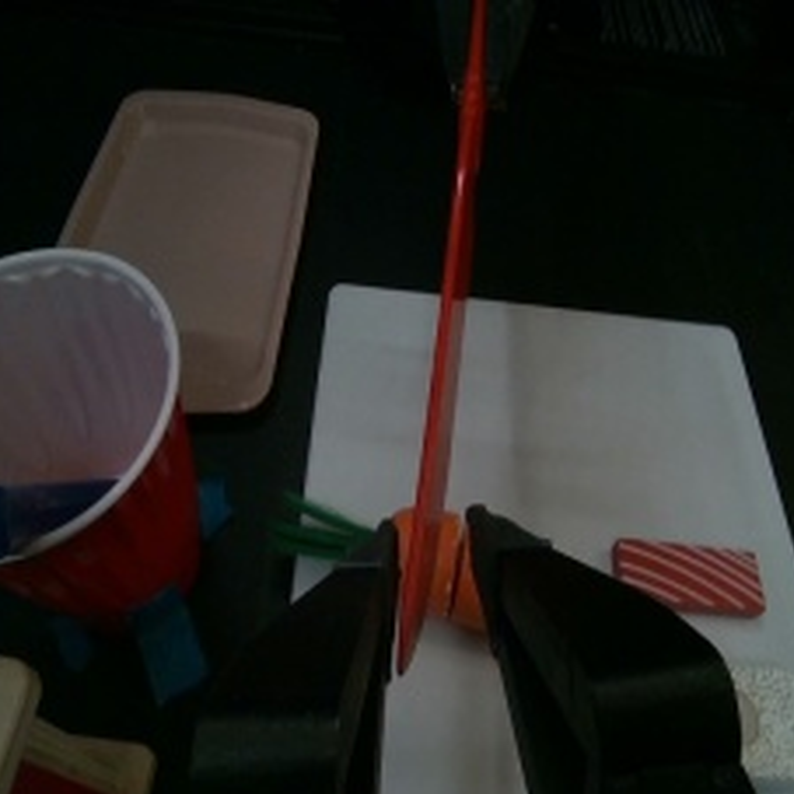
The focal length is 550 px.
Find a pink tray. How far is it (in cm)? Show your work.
Position in the image: (208, 194)
Endpoints: (66, 225), (293, 268)
Size in the image = √((293 - 66)² + (268 - 225)²) = 231 px
Actual size ≈ 15.9 cm
Distance from the camera = focal length × actual size / size in the image = 550 × 15.9 / 231 = 37.9 cm
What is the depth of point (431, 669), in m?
0.277
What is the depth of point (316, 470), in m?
0.323
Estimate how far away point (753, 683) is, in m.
0.270
